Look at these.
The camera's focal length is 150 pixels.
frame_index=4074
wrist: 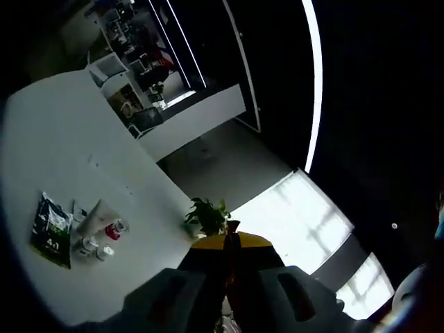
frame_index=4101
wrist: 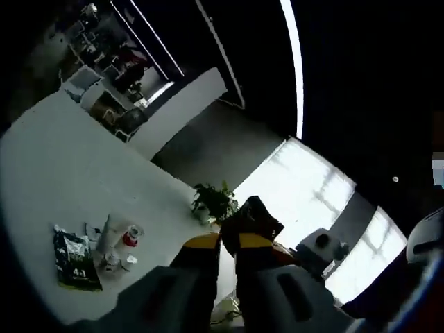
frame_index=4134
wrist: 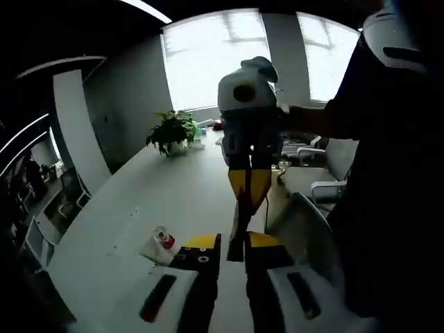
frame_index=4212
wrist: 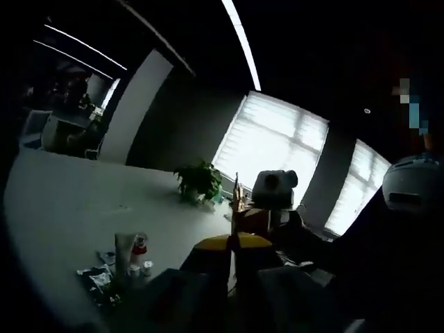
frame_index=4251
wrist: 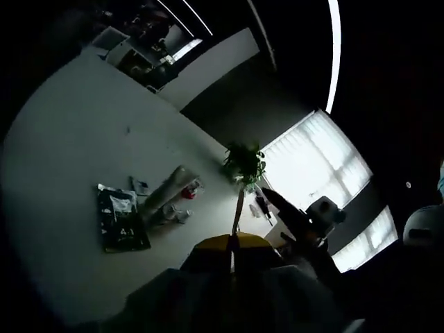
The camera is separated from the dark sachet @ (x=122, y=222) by 0.25 meters.
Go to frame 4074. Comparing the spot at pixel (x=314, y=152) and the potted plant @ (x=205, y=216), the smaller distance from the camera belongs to the potted plant @ (x=205, y=216).
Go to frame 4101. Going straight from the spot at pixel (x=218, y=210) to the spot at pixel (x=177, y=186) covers 0.49 meters.
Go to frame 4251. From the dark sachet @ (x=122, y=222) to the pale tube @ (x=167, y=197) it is 0.13 meters.
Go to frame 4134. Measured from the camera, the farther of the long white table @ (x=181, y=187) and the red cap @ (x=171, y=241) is the long white table.
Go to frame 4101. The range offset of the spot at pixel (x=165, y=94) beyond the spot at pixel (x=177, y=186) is 1.36 meters.
